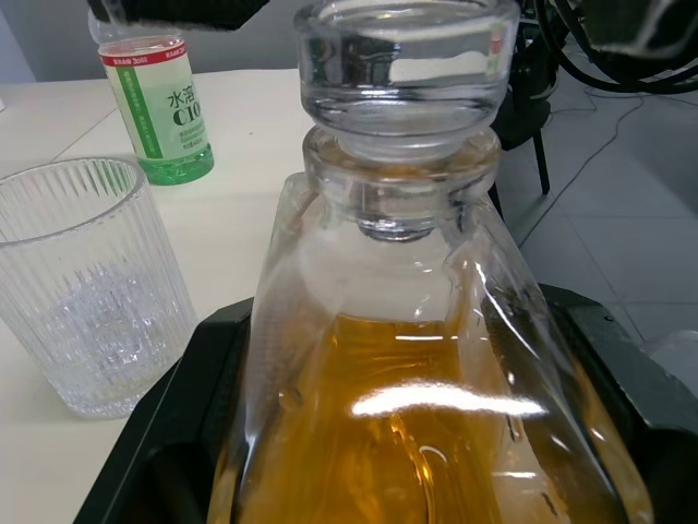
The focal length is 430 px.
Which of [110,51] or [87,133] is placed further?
[87,133]

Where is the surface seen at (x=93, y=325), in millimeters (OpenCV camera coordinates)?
(-94, 24, 158)

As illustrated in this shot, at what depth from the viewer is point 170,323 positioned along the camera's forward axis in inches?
7.31

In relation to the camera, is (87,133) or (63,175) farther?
(87,133)

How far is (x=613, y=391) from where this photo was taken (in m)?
0.06

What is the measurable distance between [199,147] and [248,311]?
31.9 cm

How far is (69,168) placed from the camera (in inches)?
7.09

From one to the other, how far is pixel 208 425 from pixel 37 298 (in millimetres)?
122

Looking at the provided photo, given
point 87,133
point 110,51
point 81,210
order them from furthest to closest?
point 87,133
point 110,51
point 81,210

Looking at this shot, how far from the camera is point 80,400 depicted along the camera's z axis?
0.18 m

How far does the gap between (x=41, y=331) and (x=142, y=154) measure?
0.23 meters

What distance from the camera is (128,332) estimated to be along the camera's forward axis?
16.8 centimetres

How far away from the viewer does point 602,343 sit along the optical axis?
0.217ft

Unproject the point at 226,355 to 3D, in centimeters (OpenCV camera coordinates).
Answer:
(-1.9, 1.5, 6.7)

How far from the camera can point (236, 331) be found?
2.83 inches

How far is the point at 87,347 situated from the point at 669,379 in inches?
6.96

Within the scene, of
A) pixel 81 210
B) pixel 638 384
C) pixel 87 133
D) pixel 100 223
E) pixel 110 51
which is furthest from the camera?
pixel 87 133

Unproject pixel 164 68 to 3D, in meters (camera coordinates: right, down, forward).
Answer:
(-0.135, -0.141, 0.315)

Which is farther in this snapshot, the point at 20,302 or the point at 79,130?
the point at 79,130

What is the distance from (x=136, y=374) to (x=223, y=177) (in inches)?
8.83

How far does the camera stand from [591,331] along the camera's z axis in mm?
69

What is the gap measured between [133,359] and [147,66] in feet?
0.76

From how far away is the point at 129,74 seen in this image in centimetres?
31.1
